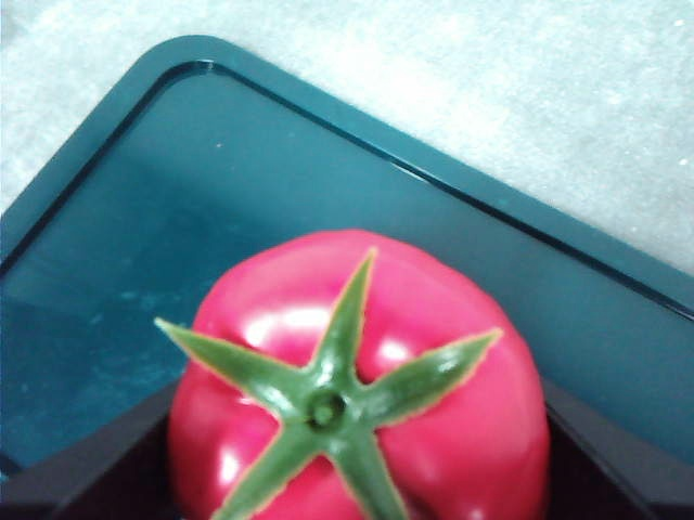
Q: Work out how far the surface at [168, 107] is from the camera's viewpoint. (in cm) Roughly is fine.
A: 18 cm.
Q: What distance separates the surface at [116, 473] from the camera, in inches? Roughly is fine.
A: Approximately 3 in.
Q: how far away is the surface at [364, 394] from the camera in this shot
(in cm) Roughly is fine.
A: Estimated at 8 cm.
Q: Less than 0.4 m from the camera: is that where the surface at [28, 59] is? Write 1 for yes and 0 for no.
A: 1
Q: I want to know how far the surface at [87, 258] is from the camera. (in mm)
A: Depth: 159 mm.
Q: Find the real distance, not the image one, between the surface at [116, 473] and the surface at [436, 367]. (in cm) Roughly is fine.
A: They're about 5 cm apart.
